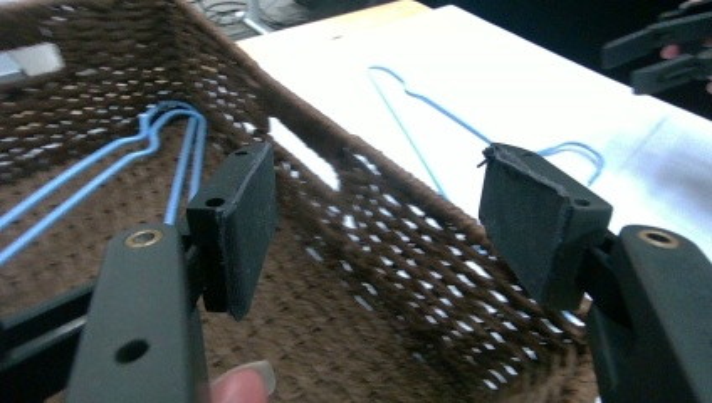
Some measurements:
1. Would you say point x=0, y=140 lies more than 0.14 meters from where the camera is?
Yes.
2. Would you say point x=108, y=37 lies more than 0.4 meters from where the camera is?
No.
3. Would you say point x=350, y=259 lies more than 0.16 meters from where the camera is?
Yes.
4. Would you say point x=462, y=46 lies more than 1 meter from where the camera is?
No.
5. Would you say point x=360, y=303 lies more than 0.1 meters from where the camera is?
Yes.
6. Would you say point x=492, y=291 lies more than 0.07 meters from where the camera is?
Yes.
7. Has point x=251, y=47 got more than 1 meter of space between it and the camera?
No.
